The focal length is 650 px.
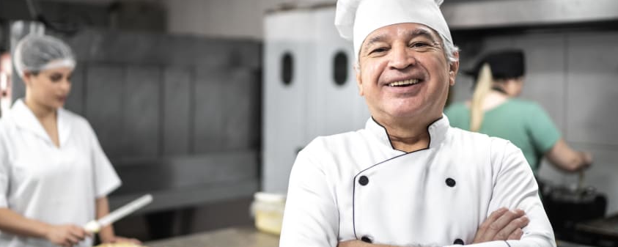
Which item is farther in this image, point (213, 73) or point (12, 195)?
point (213, 73)

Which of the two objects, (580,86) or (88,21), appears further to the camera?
(88,21)

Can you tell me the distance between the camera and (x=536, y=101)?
9.72ft

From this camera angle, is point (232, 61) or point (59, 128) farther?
point (232, 61)

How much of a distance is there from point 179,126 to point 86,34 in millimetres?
698

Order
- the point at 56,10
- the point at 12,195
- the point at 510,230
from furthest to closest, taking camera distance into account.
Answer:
1. the point at 56,10
2. the point at 12,195
3. the point at 510,230

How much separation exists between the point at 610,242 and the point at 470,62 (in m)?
1.07

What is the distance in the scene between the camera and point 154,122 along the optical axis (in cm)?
314

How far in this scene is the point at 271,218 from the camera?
2.15 meters

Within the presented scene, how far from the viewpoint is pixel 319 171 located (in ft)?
3.87

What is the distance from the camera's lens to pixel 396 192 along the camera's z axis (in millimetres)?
1154

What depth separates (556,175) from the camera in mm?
2917

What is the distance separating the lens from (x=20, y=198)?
2.01 meters

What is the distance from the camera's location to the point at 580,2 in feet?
7.39

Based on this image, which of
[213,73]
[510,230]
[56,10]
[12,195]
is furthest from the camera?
[56,10]

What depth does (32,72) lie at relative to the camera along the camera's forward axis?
2.11 meters

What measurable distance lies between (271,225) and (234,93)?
4.90ft

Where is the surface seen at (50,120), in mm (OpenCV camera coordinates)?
(-870, -10, 2154)

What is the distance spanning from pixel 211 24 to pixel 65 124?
2538 mm

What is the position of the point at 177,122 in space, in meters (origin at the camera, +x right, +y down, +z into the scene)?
(-0.67, 0.00, 3.25)

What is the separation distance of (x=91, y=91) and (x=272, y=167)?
1105 mm

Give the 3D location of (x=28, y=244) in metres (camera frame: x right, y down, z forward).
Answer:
(-0.90, 0.39, 2.05)

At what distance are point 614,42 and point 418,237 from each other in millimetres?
1959
